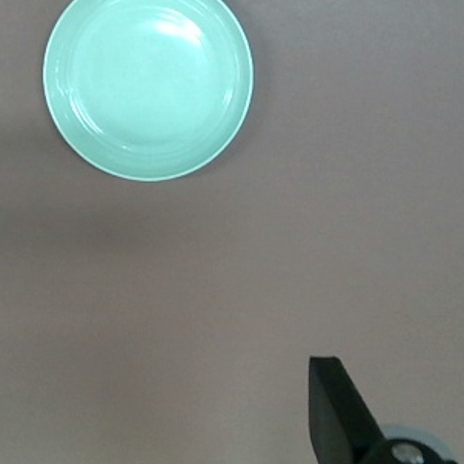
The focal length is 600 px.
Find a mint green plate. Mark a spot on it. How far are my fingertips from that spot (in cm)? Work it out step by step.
Where the fingertips would meet: at (133, 369), depth ≈ 16.4 cm
Mint green plate: at (146, 66), depth ≈ 58.1 cm
Ahead = object depth - fingertip depth = 58.1 - 16.4 = 41.7 cm
Right of the fingertips ≈ -1.4 cm
Down from the fingertips ≈ -14.4 cm
Straight-line distance = √(ahead² + right² + down²) = √(41.7² + (-1.4)² + (-14.4)²) = 44.1 cm
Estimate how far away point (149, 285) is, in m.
0.624
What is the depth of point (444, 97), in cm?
57.5
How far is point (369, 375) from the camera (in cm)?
63.0
